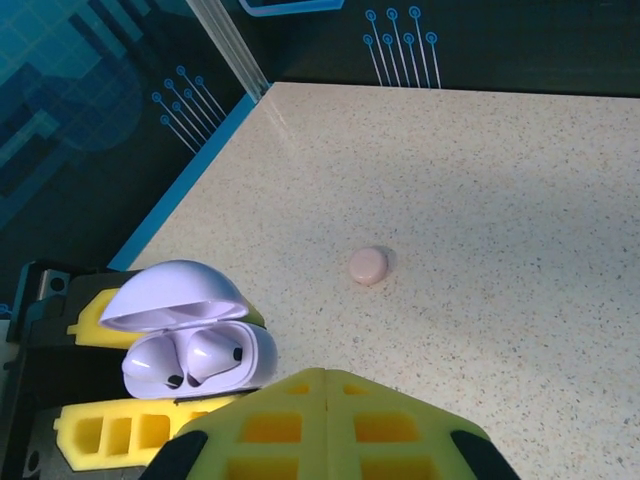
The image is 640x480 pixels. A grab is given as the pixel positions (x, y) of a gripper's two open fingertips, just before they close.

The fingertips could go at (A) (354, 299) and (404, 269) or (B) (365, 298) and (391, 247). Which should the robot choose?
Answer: B

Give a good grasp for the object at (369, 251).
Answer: [[346, 283], [394, 254]]

